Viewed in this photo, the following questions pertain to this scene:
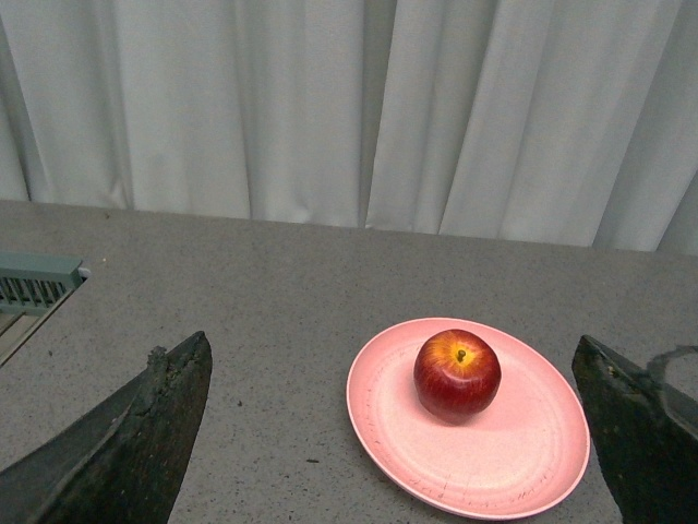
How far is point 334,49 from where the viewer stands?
592mm

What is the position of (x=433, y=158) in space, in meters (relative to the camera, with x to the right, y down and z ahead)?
(0.133, -0.172, 0.682)

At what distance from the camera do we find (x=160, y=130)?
0.673 metres

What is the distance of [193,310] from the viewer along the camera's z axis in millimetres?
540

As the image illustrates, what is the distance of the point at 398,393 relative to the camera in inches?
17.16

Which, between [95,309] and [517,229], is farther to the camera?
[517,229]

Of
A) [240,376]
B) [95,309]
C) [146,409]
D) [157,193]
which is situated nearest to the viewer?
[146,409]

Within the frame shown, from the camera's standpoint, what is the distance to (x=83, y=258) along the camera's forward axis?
2.050 feet

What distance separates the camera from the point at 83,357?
465mm

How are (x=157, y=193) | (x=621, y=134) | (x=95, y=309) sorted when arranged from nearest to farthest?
(x=95, y=309) < (x=621, y=134) < (x=157, y=193)

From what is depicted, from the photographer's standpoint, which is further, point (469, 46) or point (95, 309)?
point (469, 46)

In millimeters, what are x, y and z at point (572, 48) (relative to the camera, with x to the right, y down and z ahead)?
(301, -296, 581)

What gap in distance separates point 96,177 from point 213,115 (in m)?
0.249

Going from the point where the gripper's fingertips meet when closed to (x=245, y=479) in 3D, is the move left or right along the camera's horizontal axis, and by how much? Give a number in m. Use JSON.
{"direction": "left", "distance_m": 0.096}

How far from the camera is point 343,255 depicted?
66.6 centimetres

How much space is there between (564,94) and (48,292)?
0.781m

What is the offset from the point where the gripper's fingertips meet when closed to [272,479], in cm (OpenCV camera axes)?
(-7.4, 15.8, 25.9)

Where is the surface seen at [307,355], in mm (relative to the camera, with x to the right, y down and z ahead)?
(-46, 97, 486)

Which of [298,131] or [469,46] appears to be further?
[298,131]

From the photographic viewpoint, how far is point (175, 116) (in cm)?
66.2

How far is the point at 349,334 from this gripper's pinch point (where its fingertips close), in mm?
421

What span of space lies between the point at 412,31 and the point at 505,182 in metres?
0.266

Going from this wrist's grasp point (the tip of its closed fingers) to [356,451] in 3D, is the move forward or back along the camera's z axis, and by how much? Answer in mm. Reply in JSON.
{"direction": "forward", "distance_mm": 286}

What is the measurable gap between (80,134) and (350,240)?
0.466 m

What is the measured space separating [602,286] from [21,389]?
2.423 ft

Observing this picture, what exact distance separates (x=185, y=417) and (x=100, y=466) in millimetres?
24

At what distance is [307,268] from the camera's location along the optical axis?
63.4 cm
